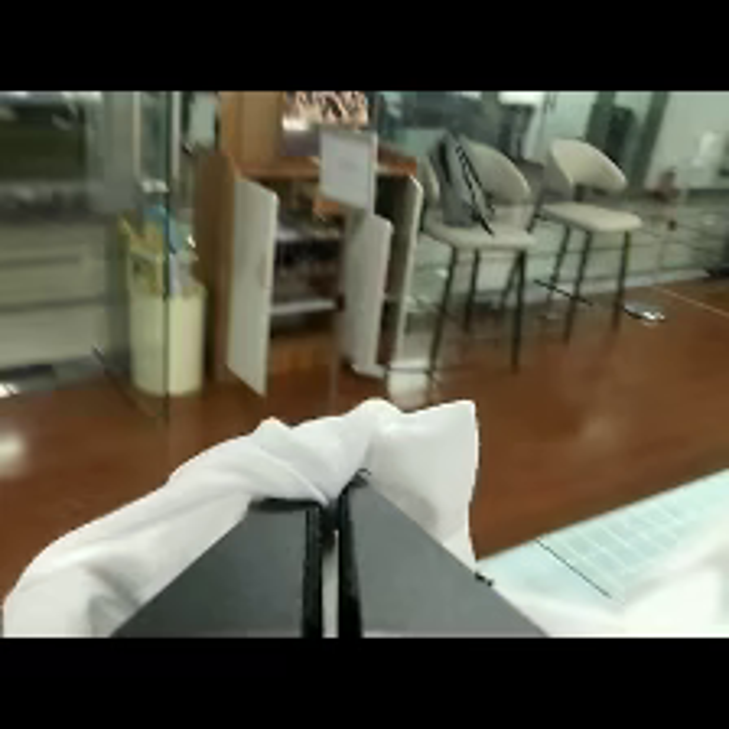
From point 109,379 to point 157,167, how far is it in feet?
2.846

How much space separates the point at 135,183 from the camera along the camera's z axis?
262.8 cm

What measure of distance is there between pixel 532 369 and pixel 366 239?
1077mm

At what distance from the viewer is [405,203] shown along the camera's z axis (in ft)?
10.637

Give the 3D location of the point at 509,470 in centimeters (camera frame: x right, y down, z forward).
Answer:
(59.2, 32.6, 273.0)

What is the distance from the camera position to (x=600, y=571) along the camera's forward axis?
3.808 feet

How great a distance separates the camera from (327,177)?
2.495 m

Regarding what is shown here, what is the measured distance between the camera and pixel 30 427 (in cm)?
261.3

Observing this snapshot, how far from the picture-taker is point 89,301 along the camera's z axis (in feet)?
9.381

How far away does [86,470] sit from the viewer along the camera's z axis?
7.933 feet

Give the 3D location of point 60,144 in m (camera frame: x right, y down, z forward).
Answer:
(-0.928, -0.772, 2.595)

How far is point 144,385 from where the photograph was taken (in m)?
2.904

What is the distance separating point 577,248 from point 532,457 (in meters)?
1.844

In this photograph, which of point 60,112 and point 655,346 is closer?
point 60,112

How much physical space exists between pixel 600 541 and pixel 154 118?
1943 millimetres

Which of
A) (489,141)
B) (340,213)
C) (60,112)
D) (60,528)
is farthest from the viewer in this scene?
(489,141)

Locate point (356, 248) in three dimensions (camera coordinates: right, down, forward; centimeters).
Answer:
(6.5, -49.9, 304.9)

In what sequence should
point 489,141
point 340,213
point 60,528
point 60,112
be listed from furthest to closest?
point 489,141 → point 340,213 → point 60,112 → point 60,528

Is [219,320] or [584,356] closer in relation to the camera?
[219,320]

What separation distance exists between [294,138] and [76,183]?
804 mm

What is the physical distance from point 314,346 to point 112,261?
0.849m

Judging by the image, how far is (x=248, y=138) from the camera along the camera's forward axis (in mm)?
2729

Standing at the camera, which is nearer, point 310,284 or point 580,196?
point 310,284
